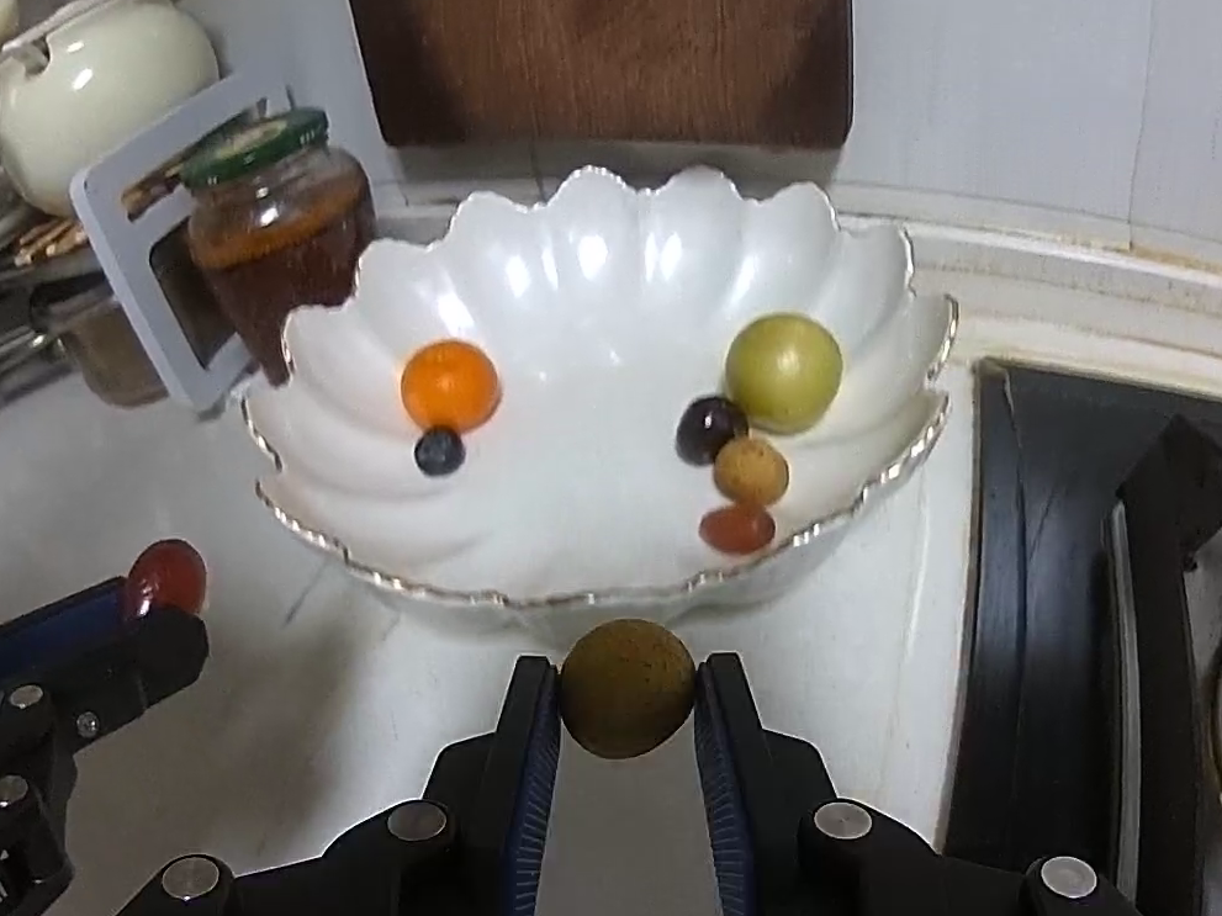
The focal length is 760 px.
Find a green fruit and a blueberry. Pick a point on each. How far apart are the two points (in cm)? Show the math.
Green fruit: pixel (783, 366), depth ≈ 28.8 cm
Blueberry: pixel (708, 422), depth ≈ 29.4 cm
Offset across the image ≈ 3.6 cm
Depth offset = 29.4 − 28.8 = 0.6 cm
Distance = √(offset across the image² + depth offset²) = √(3.6² + 0.6²) = 3.6 cm
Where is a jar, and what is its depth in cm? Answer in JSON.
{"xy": [282, 222], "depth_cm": 32.6}
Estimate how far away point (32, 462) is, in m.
0.416
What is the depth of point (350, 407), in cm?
33.0
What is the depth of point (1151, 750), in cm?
16.6
